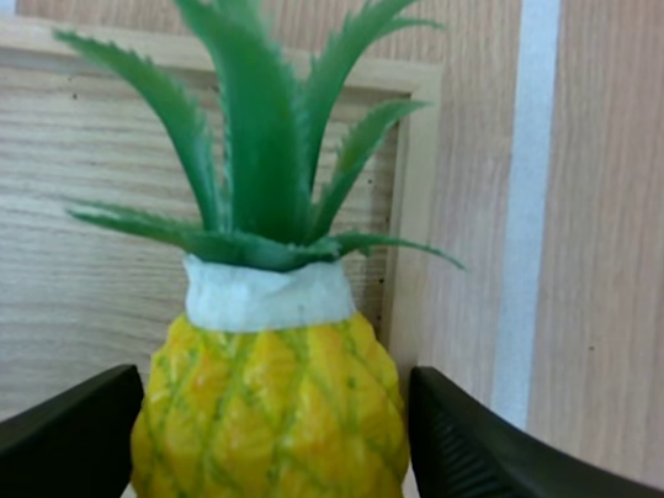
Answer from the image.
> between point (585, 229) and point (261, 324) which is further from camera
point (585, 229)
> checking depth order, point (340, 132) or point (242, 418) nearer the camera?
point (242, 418)
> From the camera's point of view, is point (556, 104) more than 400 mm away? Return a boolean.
false
